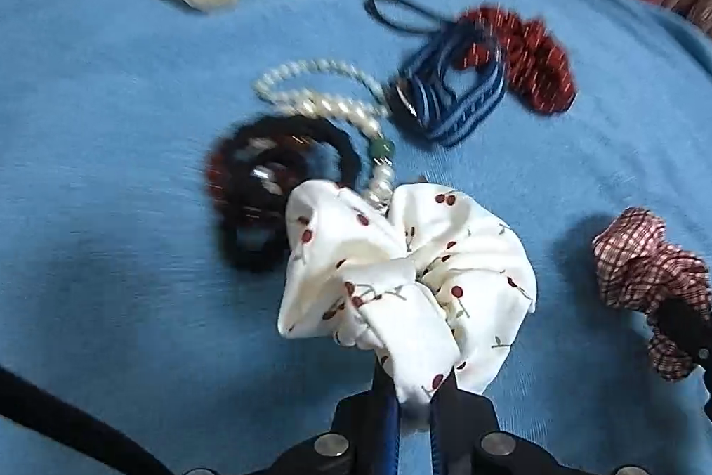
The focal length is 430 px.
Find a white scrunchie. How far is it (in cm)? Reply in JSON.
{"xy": [463, 296], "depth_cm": 11.6}
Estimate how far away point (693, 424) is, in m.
0.20
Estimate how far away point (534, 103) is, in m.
0.27
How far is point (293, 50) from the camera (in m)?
0.22
